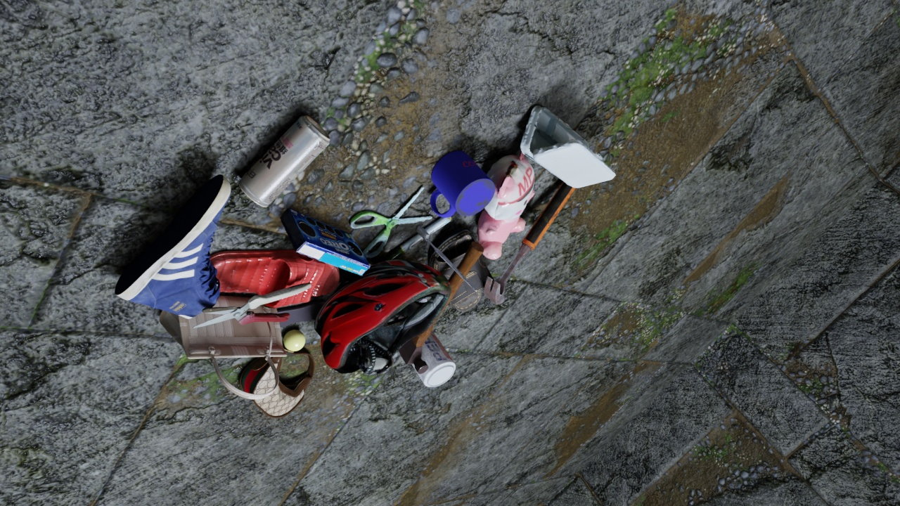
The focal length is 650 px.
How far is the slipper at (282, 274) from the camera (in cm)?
106.3
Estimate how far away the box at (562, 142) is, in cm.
117.8
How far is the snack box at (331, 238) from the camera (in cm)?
104.4
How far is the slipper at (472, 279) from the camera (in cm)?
132.7
